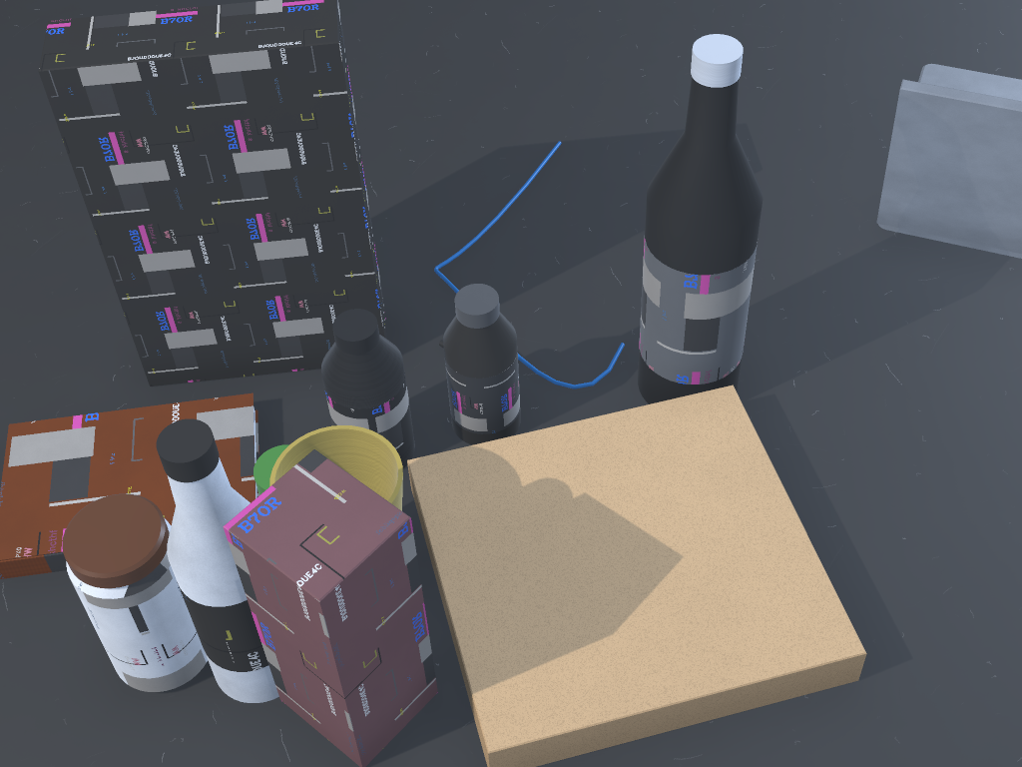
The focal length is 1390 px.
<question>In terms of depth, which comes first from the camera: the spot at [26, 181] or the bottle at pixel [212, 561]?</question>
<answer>the bottle at pixel [212, 561]</answer>
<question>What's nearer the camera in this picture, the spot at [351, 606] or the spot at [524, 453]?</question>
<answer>the spot at [351, 606]</answer>
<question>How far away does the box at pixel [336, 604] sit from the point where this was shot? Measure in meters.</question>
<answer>0.729 meters</answer>
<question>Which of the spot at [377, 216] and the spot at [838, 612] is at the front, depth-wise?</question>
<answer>the spot at [838, 612]</answer>
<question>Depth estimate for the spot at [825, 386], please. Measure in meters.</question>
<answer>1.048 meters</answer>
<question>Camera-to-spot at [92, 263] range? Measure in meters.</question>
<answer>1.166 meters</answer>
